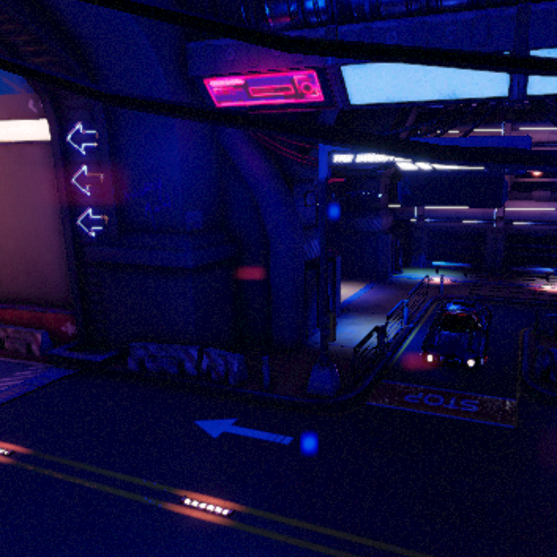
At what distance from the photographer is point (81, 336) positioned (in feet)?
65.6

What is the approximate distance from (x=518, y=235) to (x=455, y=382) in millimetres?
19974

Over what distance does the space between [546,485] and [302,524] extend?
5.46 m

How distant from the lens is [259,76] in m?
15.9

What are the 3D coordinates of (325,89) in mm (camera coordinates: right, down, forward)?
(1494, -5625, 15478)

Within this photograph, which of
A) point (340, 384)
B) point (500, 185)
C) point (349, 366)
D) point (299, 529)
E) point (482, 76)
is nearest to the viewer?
point (299, 529)

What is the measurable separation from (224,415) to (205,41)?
37.1 ft

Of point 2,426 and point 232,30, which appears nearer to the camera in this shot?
point 232,30

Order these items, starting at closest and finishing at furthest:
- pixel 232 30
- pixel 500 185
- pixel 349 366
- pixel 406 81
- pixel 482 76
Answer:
1. pixel 232 30
2. pixel 500 185
3. pixel 482 76
4. pixel 406 81
5. pixel 349 366

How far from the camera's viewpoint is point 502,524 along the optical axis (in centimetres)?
917

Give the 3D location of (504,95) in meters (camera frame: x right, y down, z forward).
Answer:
(6.22, -4.97, 13.65)

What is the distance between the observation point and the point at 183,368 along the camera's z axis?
667 inches

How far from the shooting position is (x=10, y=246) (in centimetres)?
2152

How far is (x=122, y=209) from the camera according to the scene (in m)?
18.2

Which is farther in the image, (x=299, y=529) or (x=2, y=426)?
(x=2, y=426)

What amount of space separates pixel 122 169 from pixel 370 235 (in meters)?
17.5

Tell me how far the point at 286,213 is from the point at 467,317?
7.47 meters

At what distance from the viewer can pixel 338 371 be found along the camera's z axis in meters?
16.6

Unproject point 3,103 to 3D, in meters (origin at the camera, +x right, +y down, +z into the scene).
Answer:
(-9.68, -6.16, 19.48)

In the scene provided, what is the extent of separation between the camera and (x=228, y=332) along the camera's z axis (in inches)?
758

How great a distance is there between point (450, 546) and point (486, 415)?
5.65 metres

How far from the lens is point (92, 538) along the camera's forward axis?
9540mm

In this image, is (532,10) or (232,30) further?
(532,10)
